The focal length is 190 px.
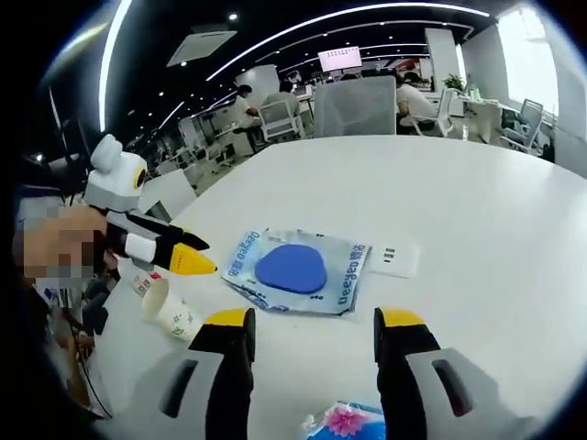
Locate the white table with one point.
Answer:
(477, 202)

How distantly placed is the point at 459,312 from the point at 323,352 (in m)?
0.169

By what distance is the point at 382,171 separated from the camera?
0.454 meters

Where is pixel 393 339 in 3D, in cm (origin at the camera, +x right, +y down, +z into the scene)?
(3.7, 5.1, 6.9)

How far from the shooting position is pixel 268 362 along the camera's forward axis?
18.3 centimetres

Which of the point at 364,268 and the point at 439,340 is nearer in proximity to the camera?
the point at 439,340

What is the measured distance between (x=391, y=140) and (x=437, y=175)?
0.311 m

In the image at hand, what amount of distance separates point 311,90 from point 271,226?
3.266 metres

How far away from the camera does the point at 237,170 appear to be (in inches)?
31.06

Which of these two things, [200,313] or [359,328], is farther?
[200,313]

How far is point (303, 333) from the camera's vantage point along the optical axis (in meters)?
0.206

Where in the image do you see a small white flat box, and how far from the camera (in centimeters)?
[394,259], 25.2 centimeters

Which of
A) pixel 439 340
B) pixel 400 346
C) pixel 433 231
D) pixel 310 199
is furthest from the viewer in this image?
pixel 310 199

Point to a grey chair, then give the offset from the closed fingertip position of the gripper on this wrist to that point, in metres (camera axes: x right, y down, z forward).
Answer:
(353, 105), offset (0.195, -0.607, 0.640)

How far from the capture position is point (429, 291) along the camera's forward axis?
7.79 inches

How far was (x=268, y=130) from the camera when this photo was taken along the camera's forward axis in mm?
2696

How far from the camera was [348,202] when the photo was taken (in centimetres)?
38.8

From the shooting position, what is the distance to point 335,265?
256mm

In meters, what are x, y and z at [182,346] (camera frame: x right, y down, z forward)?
(-0.199, 0.192, 0.210)

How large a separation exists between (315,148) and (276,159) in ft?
0.530

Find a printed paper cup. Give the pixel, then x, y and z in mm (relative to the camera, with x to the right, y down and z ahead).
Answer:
(170,310), at (-182, 112, 187)
